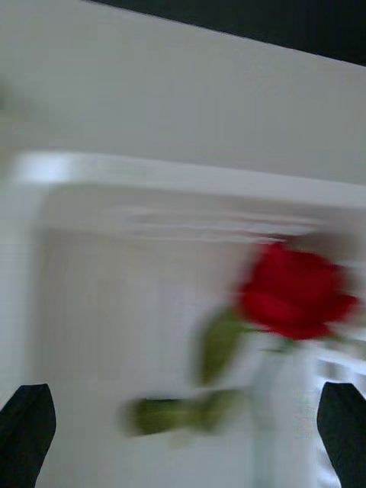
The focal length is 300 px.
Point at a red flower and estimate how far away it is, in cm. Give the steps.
Pixel: (282, 290)
Edge pixels: (253, 269), (341, 320)
Size in pixels = √((341 − 253)² + (320 − 269)²) = 102 px
Real size ≈ 7.5 cm
Distance = focal length × real size / size in pixels = 300 × 7.5 / 102 = 22.1 cm
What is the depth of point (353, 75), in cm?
33.5
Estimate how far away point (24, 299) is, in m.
0.21
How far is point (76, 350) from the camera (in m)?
0.22
